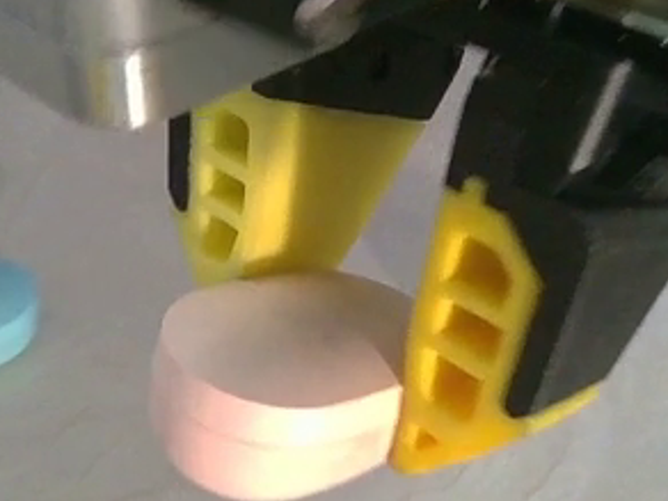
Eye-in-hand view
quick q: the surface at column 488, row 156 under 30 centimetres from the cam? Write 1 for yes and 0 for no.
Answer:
1
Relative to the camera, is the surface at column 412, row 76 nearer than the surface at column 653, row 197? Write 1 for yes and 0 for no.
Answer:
0
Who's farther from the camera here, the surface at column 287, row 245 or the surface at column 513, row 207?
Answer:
The surface at column 287, row 245
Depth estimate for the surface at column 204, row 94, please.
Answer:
About 9.4 centimetres
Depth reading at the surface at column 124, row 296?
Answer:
About 37.5 centimetres
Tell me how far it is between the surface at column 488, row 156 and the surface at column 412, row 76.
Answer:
About 5.8 centimetres
